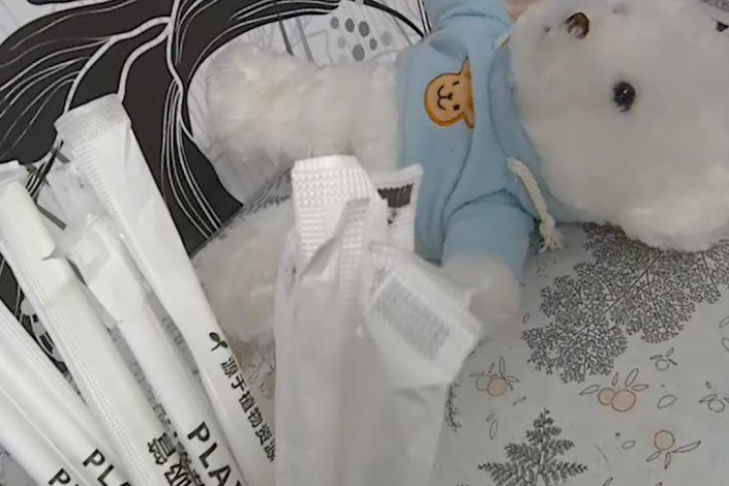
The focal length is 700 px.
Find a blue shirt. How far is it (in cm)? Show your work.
Location: (459, 102)
Endpoints: (400, 139), (519, 119)
Apparent span = sqrt((519 - 400)**2 + (139 - 119)**2) = 121 px
Physical span ~ 6.4 cm
Depth = focal length * physical span / apparent span = 700 * 6.4 / 121 = 37.0 cm
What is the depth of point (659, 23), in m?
0.34
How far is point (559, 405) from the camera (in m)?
0.33
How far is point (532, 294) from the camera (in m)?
0.38
